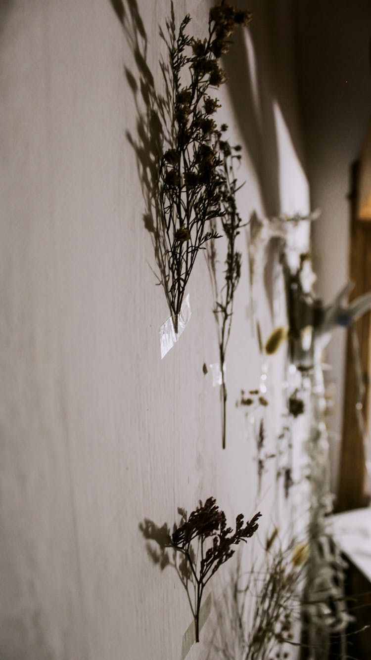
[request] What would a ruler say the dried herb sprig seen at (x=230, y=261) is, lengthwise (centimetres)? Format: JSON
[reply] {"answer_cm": 23.4}
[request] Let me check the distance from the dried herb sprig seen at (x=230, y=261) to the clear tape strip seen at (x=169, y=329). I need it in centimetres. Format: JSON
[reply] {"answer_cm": 12.5}
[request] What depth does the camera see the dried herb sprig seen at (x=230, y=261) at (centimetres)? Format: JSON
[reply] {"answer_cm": 48.8}
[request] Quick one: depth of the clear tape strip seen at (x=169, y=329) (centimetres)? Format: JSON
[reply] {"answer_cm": 38.2}
